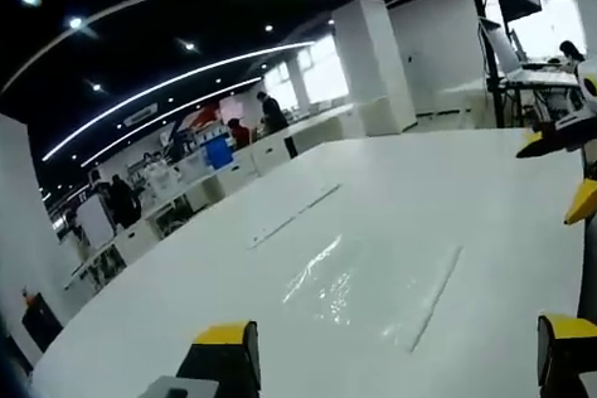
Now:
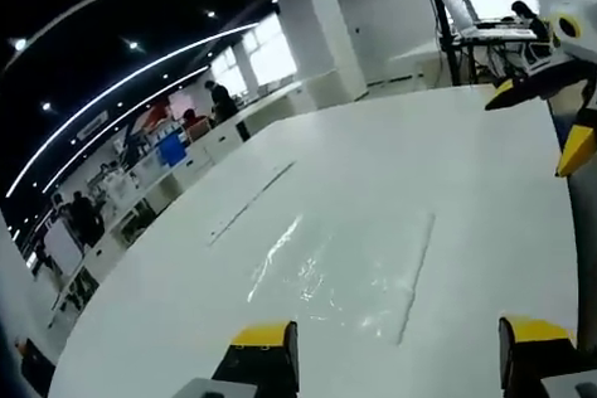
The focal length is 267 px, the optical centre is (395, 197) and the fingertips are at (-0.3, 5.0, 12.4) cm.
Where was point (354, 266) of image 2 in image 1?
[383, 284]
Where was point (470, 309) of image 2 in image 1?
[486, 329]
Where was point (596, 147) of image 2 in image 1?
out of view
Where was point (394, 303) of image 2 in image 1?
[414, 318]
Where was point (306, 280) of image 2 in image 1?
[339, 291]
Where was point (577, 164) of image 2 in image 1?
[585, 213]
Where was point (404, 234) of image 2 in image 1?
[432, 262]
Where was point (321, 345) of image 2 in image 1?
[343, 347]
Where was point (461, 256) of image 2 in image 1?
[480, 285]
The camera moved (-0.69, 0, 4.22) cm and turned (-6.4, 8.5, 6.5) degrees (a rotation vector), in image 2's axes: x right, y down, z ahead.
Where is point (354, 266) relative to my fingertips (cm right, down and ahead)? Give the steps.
Match in image 1: (383, 284)
Lens distortion: too large to triangulate
Depth ≈ 29.7 cm
Right of the camera ≈ -4.7 cm
Down from the camera ≈ 7.9 cm
From the fingertips = (right, down, depth) - fingertips = (-4.7, 7.9, 29.7) - (-0.3, 5.0, 12.4) = (-4.4, 2.9, 17.3) cm
Between the fingers? no
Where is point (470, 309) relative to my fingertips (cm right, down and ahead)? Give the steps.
Match in image 1: (486, 329)
Lens distortion: too large to triangulate
Depth ≈ 21.4 cm
Right of the camera ≈ 6.6 cm
Down from the camera ≈ 9.8 cm
From the fingertips = (right, down, depth) - fingertips = (6.6, 9.8, 21.4) - (-0.3, 5.0, 12.4) = (6.9, 4.8, 9.0) cm
Between the fingers? no
